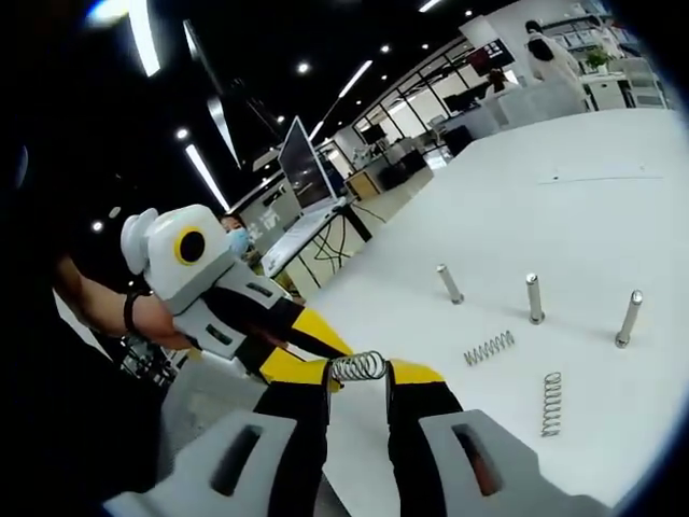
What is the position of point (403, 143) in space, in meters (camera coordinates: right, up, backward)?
(1.191, 2.938, -4.988)

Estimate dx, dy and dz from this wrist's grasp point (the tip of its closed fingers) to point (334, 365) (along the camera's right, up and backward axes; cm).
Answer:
(-1.6, 0.1, -0.1)

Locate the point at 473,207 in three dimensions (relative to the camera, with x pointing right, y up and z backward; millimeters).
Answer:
(251, 118, -428)

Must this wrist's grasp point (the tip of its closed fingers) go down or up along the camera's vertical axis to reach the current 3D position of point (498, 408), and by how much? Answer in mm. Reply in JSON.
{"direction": "down", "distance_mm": 58}

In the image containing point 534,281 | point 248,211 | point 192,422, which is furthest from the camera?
point 248,211

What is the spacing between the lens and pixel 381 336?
12.08 inches

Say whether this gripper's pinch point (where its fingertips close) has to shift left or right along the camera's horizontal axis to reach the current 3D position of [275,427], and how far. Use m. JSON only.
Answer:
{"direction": "left", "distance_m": 0.028}

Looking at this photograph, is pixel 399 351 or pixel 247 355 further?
pixel 399 351

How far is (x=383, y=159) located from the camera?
4.969 m

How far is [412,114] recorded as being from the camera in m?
5.034

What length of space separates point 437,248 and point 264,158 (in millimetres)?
5861

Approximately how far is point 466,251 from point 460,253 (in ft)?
0.037

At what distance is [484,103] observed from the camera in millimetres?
1348

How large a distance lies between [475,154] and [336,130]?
6176mm

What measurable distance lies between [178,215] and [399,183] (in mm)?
5091

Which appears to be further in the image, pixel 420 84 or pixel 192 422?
pixel 420 84

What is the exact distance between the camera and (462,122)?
11.266 feet

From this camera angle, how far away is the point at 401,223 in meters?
0.613

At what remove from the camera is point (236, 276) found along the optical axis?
0.564 ft

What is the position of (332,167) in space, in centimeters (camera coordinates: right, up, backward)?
(-61.4, 260.5, -581.4)

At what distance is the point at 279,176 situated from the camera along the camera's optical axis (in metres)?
5.487

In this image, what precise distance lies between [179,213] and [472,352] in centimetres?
28.3

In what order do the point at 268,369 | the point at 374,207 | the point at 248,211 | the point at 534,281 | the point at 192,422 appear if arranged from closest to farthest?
the point at 268,369 → the point at 534,281 → the point at 192,422 → the point at 374,207 → the point at 248,211

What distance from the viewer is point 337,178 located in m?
5.859

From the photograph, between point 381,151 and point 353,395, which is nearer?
point 353,395

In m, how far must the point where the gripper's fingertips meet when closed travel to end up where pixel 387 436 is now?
0.120

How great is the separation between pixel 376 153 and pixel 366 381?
18.799ft
